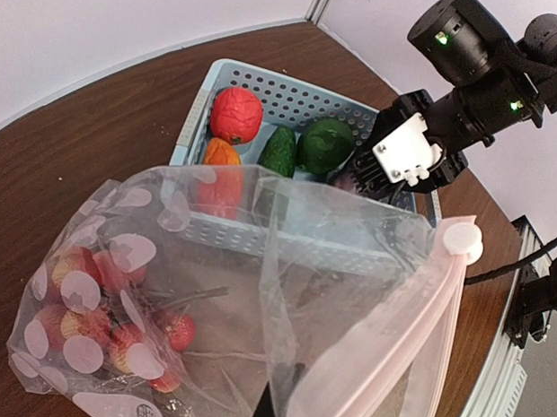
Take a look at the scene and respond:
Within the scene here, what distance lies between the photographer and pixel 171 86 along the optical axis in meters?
0.398

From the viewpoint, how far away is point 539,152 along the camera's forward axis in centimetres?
44.8

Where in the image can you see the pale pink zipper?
(413, 318)

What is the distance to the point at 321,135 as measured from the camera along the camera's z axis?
1.159ft

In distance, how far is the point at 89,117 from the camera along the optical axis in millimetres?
334

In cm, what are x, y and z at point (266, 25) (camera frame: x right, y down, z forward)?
(-2.8, -38.8, 56.2)

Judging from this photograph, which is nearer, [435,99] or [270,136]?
[270,136]

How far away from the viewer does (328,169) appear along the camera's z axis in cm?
36.8

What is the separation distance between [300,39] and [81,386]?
0.658 m

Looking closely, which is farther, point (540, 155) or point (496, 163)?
point (496, 163)

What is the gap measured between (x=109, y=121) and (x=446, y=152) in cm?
39.3

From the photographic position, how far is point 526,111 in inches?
7.00

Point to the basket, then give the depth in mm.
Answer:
[289, 91], 358 mm

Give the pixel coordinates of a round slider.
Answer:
(463, 239)

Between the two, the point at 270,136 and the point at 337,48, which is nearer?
the point at 270,136

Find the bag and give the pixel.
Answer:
(217,291)

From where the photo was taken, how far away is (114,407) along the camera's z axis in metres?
0.183

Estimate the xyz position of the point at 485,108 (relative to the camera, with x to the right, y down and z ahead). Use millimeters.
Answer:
(172, -85, 203)

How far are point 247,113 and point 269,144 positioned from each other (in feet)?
0.151

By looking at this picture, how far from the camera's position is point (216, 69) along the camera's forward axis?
0.313 meters

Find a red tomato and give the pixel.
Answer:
(234, 113)

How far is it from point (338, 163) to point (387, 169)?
4.84 inches
